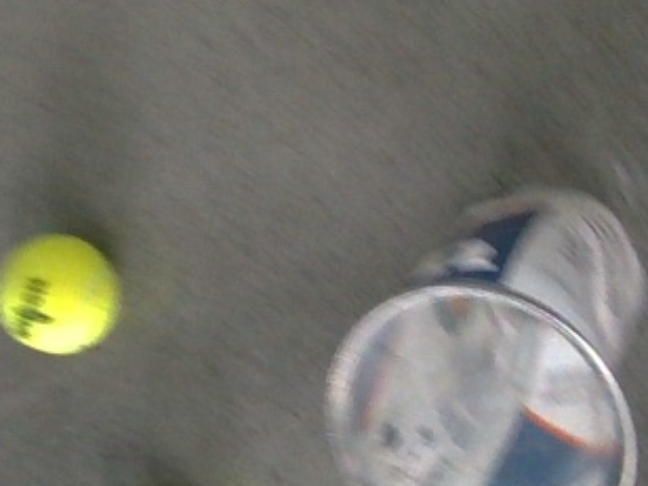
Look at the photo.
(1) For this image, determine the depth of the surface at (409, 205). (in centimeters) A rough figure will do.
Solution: The surface at (409, 205) sits 42cm from the camera.
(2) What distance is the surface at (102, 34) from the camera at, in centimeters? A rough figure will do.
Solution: Seen from the camera, the surface at (102, 34) lies at a depth of 48cm.
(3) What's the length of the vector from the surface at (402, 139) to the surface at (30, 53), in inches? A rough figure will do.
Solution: The segment joining the surface at (402, 139) and the surface at (30, 53) has a length of 9in.
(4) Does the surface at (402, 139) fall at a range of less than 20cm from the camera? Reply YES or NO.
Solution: NO
